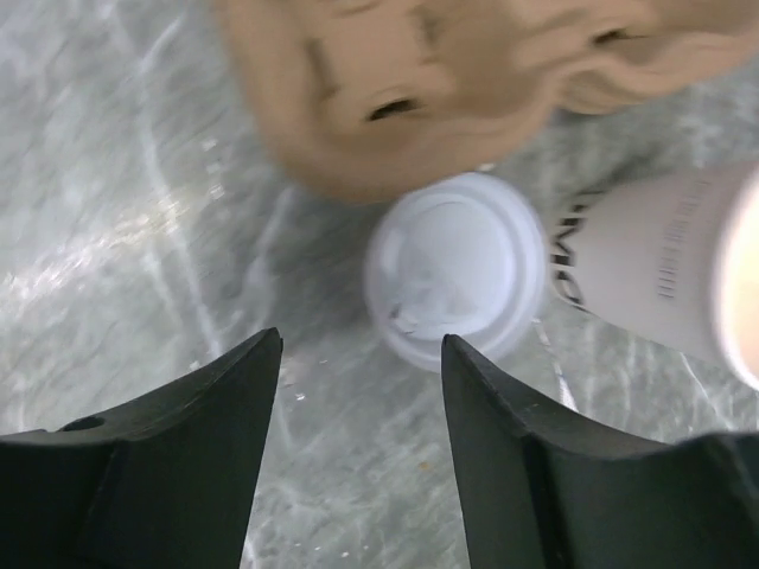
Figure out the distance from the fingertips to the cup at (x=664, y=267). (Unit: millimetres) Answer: 111 millimetres, roughly.
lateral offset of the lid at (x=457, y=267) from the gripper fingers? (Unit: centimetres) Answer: My estimate is 4.5 centimetres right.
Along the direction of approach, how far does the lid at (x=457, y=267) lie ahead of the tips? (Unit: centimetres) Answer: Looks like 7.5 centimetres.
